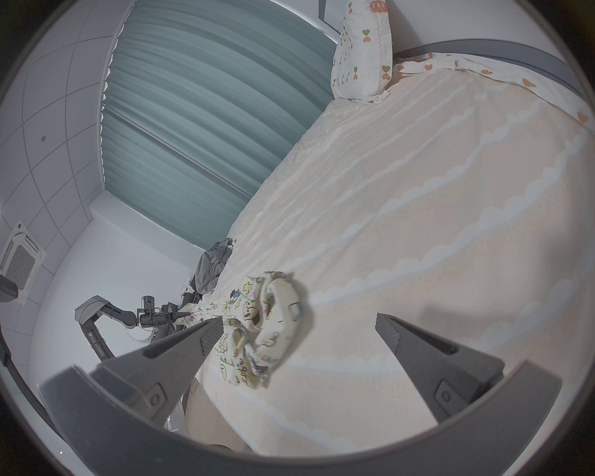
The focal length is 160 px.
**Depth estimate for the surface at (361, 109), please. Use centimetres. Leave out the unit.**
40.5

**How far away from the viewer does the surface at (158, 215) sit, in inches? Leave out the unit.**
83.8

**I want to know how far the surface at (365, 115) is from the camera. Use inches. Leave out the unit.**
14.3

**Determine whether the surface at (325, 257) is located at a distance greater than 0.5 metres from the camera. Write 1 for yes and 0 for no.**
0

